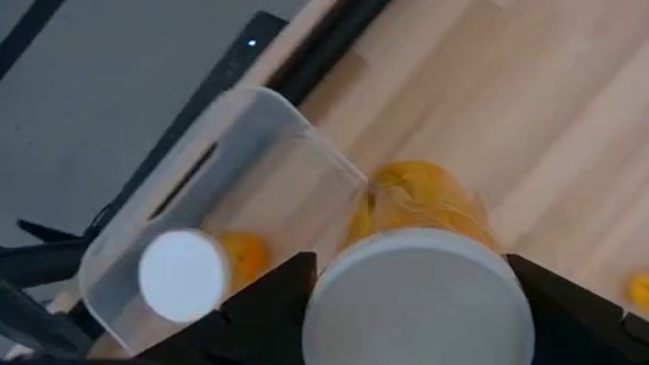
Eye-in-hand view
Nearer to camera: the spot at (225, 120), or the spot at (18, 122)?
the spot at (225, 120)
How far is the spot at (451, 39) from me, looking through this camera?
~0.267 m
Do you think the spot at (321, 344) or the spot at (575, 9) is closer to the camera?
the spot at (321, 344)
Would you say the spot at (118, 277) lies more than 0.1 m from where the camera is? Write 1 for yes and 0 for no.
1
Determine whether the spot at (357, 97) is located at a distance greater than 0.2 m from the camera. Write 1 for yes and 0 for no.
1
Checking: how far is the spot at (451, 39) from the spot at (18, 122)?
~1.389 m
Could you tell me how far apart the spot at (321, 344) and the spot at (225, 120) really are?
~0.147 m
